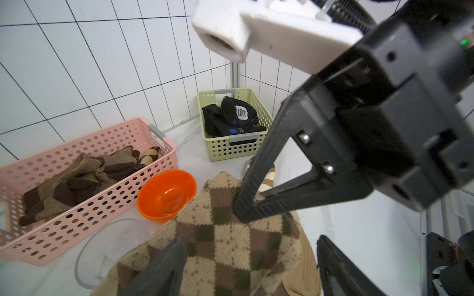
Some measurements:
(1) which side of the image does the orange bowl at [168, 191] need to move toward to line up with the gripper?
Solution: Right.
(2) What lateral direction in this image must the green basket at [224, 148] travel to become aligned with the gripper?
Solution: Right.
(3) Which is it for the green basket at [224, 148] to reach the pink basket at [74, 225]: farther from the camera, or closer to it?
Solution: Closer.
